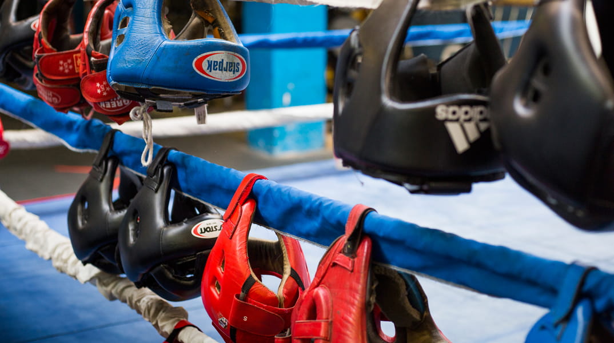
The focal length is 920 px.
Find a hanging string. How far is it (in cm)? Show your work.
Position in the image: (146, 132)
Edges: (140, 103), (148, 165)
Apparent size = √((148 - 140)² + (165 - 103)²) = 63 px
Actual size ≈ 10.5 cm
Depth = focal length · actual size / apparent size = 920 · 10.5 / 63 = 153.3 cm
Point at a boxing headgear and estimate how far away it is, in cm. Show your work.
Position in the image: (166, 236)
Edges: (160, 149), (171, 300)
Apparent size = √((171 - 160)² + (300 - 149)²) = 151 px
Actual size ≈ 25.2 cm
Depth = focal length · actual size / apparent size = 920 · 25.2 / 151 = 153.5 cm
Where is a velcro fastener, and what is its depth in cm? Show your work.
Position in the image: (255, 318)
Edges: (230, 310), (284, 328)
Apparent size = √((284 - 230)² + (328 - 310)²) = 57 px
Actual size ≈ 8.4 cm
Depth = focal length · actual size / apparent size = 920 · 8.4 / 57 = 135.6 cm
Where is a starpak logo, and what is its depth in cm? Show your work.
Position in the image: (220, 66)
Edges: (192, 63), (247, 67)
Apparent size = √((247 - 192)² + (67 - 63)²) = 55 px
Actual size ≈ 8.2 cm
Depth = focal length · actual size / apparent size = 920 · 8.2 / 55 = 137.2 cm
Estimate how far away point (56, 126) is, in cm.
193.2
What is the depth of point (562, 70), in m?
0.964
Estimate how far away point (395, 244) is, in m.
1.184
